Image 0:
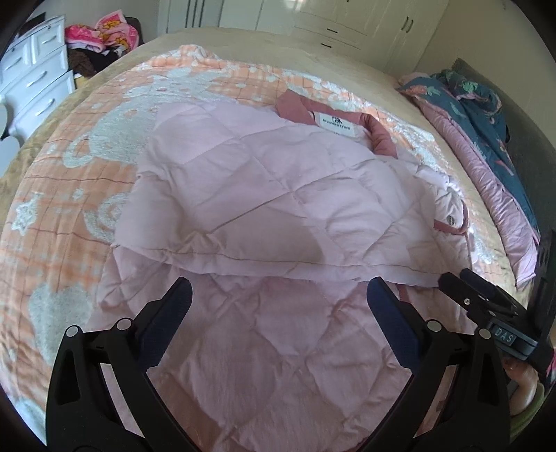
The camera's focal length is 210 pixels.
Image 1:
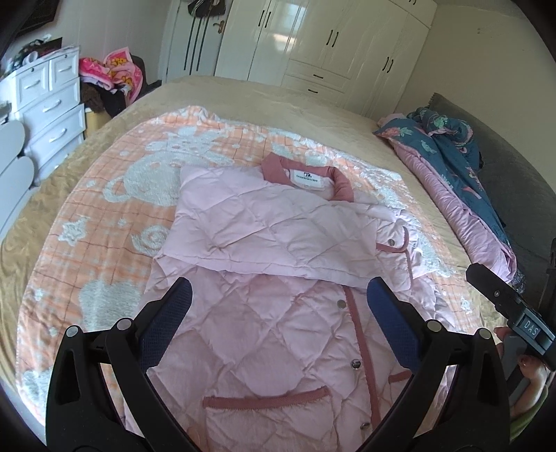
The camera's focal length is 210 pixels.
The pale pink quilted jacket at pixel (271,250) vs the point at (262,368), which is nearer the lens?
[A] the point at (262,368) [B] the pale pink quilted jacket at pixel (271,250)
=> A
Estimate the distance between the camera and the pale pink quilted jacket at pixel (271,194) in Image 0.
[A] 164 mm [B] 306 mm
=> A
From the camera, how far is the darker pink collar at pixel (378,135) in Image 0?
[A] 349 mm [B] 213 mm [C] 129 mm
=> A
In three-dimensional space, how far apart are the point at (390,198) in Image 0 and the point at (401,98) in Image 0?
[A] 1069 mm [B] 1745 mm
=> A
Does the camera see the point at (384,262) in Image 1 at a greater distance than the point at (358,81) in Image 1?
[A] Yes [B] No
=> B
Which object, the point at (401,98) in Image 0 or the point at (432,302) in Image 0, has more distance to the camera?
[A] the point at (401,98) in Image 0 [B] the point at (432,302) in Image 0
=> A
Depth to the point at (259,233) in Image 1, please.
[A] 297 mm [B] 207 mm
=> A
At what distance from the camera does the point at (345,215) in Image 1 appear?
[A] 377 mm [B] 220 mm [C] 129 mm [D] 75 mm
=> A
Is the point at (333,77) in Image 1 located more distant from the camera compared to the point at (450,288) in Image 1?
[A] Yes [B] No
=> A
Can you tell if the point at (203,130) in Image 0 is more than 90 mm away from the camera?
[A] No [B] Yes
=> B
